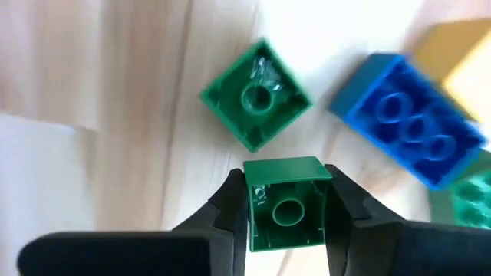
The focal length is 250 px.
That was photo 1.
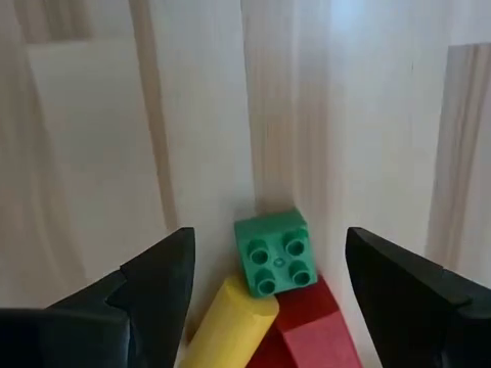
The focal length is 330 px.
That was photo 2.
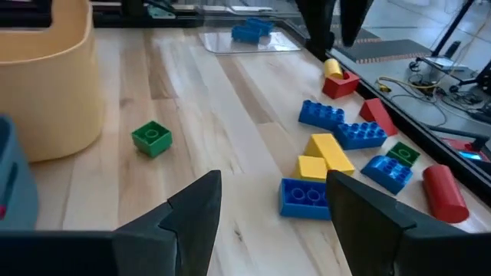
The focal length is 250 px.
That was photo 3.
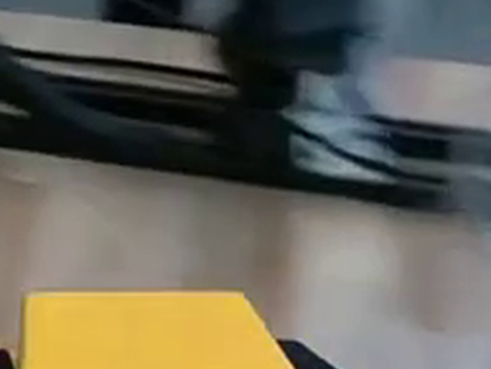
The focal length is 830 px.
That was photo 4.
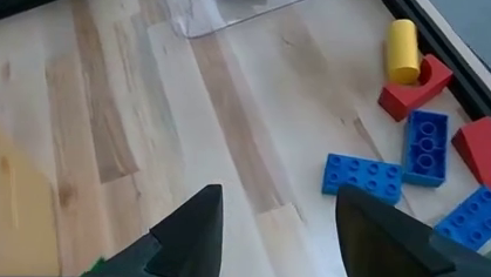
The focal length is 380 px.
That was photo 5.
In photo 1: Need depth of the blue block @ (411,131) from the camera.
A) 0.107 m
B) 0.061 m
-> A
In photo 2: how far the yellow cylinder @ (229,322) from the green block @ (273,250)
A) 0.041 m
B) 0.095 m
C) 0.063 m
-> A
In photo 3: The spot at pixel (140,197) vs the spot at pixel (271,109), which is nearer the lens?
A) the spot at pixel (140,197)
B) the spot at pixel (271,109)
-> A
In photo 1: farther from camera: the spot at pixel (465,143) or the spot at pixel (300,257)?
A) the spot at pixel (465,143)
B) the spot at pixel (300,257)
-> B
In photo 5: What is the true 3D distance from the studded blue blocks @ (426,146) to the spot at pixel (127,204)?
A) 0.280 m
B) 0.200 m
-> A
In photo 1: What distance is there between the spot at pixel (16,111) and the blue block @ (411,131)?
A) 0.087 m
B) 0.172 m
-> B
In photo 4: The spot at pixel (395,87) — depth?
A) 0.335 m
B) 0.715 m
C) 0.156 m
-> B
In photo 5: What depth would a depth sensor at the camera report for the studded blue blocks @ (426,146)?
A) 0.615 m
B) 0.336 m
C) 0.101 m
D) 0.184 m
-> B
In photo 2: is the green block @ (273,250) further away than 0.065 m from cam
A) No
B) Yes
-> B
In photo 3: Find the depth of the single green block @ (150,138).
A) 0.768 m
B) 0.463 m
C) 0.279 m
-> C
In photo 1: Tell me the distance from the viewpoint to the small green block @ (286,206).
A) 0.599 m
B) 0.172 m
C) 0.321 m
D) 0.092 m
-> D
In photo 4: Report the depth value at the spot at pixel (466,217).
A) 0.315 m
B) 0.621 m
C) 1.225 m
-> B
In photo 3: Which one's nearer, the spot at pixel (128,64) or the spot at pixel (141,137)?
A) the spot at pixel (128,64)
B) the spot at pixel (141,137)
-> B
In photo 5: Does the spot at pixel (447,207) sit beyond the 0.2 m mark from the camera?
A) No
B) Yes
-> B
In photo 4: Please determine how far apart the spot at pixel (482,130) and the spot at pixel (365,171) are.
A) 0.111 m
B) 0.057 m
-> A
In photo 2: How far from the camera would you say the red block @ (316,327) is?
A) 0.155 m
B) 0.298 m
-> A
